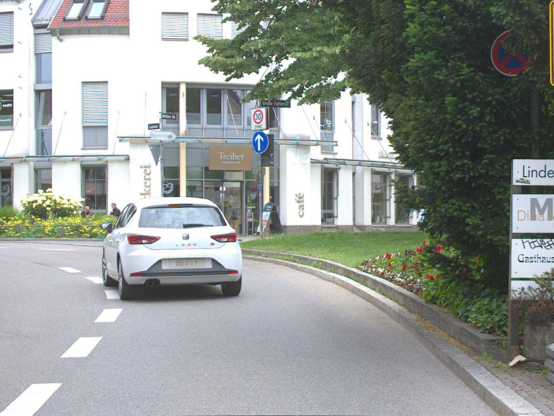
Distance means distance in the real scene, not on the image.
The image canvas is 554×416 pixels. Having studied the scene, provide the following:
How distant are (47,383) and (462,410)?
3447 mm

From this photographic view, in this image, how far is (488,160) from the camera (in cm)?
1113

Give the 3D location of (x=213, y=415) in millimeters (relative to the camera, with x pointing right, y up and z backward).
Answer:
(-435, -1414, -8138)

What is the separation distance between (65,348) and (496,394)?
5.06 m

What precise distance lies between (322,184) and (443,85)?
134 feet

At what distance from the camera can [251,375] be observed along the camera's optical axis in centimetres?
991

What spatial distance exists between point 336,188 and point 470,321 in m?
40.8

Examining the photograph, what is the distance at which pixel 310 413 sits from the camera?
26.9 ft

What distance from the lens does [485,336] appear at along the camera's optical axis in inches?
411

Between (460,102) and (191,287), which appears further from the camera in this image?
(191,287)

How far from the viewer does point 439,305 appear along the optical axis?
12965 millimetres

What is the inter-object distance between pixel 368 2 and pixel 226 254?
508cm

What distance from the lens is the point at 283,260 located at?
2409 cm

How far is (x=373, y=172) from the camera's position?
5425cm

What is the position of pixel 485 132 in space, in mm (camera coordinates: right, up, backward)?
(1758, 631, -10016)

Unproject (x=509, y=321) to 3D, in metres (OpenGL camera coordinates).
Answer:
(1.97, -0.96, -10.07)

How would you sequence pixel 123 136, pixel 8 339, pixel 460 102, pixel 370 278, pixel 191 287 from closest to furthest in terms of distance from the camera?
1. pixel 460 102
2. pixel 8 339
3. pixel 191 287
4. pixel 370 278
5. pixel 123 136

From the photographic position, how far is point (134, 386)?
935 cm

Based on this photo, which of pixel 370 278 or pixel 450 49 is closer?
pixel 450 49

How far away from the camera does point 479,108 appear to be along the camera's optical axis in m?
10.6

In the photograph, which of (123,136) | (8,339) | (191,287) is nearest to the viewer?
(8,339)

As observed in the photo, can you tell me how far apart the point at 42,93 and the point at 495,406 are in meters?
42.8

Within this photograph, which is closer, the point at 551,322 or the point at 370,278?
the point at 551,322
